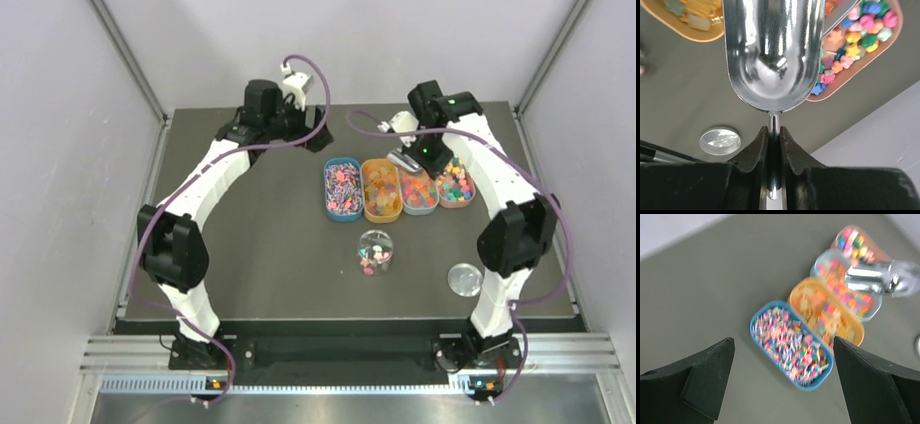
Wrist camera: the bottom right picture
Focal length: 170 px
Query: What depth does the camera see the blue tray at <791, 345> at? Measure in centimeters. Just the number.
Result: 35.9
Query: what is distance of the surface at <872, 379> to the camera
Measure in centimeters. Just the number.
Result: 8.2
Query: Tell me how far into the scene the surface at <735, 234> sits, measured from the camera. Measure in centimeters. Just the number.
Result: 41.9
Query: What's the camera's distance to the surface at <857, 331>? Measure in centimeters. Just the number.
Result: 40.4
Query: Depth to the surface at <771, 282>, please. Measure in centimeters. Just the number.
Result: 41.0
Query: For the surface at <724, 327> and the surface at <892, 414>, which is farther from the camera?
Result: surface at <724, 327>
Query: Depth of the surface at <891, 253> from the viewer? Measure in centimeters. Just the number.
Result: 51.9
